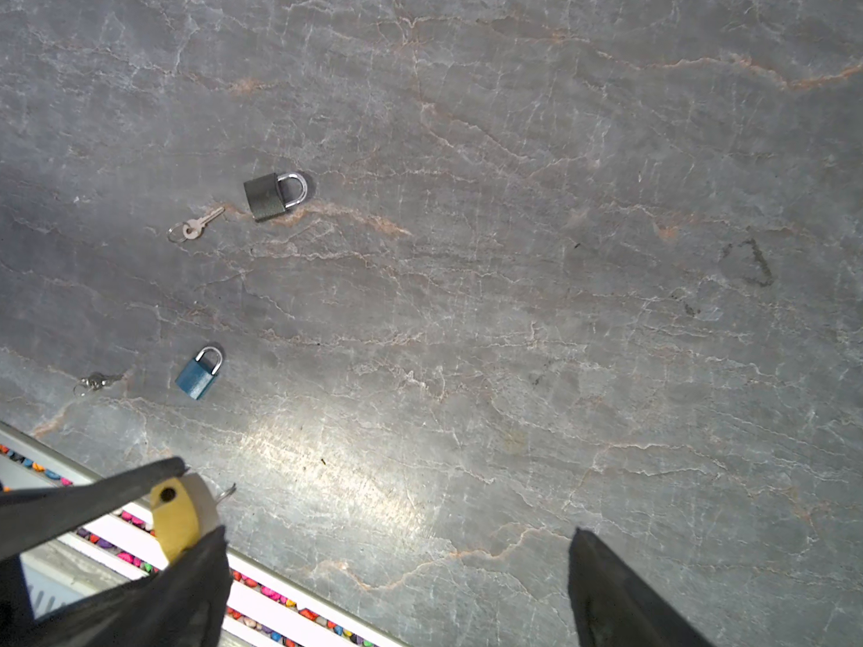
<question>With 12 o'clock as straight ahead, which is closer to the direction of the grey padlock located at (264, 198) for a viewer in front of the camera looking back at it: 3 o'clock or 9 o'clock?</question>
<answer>3 o'clock</answer>
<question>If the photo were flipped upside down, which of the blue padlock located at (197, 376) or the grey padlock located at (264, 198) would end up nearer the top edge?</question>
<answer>the blue padlock</answer>
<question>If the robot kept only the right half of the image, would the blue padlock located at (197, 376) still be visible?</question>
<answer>no</answer>
